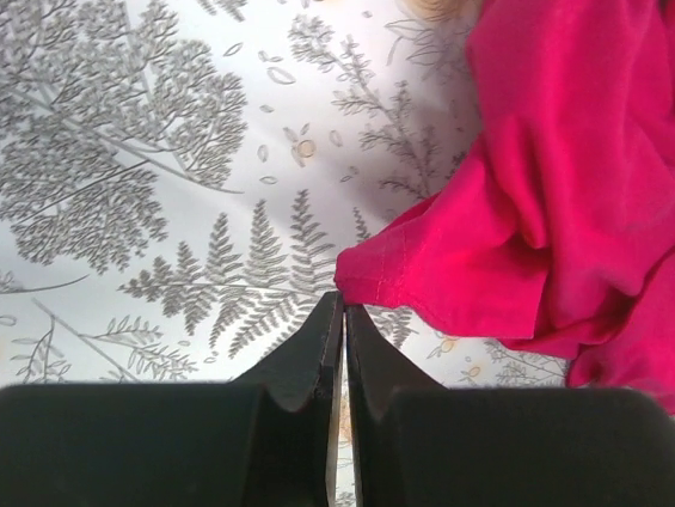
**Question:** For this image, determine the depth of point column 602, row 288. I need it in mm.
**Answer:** Approximately 282 millimeters.

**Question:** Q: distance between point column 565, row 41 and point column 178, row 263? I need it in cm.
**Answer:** 18 centimeters or so.

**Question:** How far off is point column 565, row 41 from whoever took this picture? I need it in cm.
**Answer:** Maybe 18 centimeters.

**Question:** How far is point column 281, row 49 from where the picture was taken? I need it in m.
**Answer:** 0.18 meters, roughly.

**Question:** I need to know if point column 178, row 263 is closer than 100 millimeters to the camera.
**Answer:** no

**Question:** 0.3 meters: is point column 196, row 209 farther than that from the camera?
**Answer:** no

